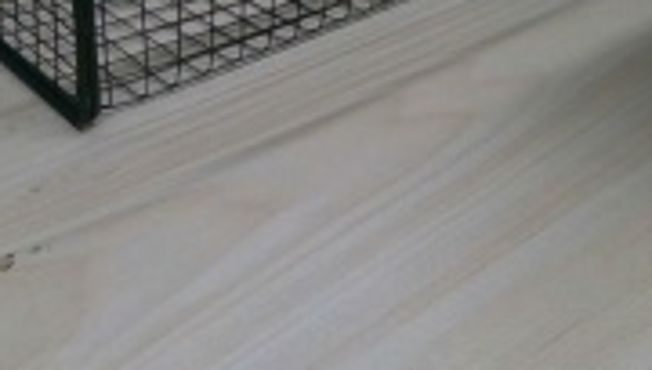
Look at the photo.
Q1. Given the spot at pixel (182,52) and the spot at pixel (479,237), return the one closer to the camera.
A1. The spot at pixel (479,237)

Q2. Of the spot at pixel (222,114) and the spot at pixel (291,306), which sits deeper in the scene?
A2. The spot at pixel (222,114)

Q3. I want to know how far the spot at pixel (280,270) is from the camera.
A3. About 19.7 centimeters

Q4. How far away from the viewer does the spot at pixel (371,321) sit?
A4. About 18.7 centimeters

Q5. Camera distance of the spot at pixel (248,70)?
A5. About 27.5 centimeters

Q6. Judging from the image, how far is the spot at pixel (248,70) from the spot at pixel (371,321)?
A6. About 12.0 centimeters

